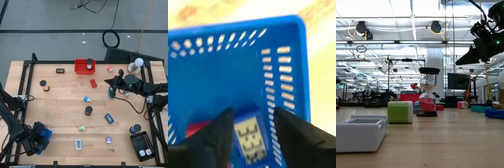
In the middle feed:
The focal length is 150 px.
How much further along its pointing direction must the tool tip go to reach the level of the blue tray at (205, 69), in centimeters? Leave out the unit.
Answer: 3.6
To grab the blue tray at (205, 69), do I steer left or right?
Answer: left
